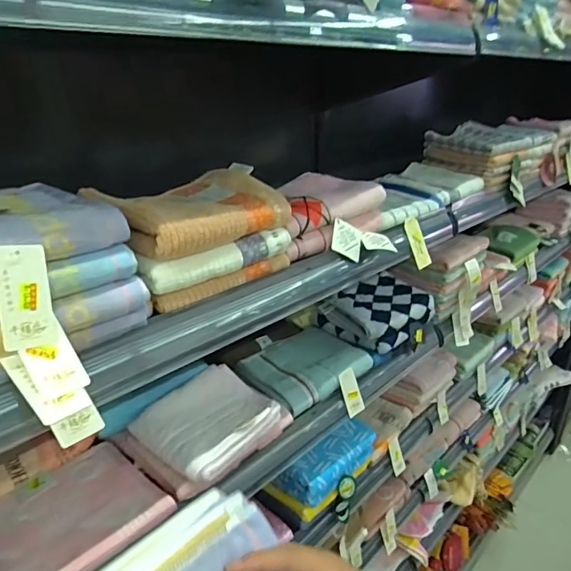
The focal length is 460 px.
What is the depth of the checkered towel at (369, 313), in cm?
87.7
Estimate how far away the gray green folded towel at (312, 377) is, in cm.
78.4
